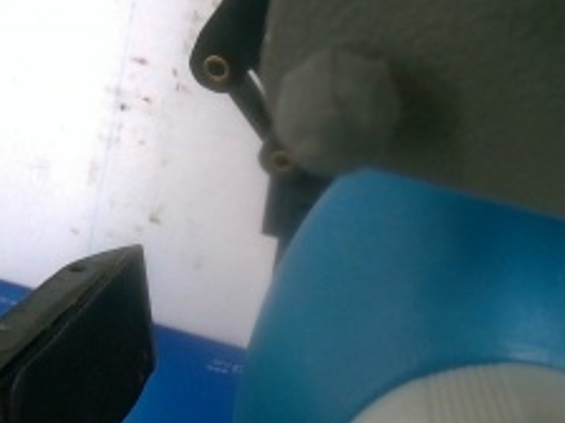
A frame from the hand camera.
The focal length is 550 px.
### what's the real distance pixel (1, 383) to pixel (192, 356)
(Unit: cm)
31.7 cm

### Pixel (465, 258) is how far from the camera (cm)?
6.2 cm

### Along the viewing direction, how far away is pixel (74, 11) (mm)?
360 mm

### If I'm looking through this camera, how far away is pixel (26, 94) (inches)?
14.9 in

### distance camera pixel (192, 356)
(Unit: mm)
372 mm

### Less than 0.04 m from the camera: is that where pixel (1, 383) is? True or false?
false

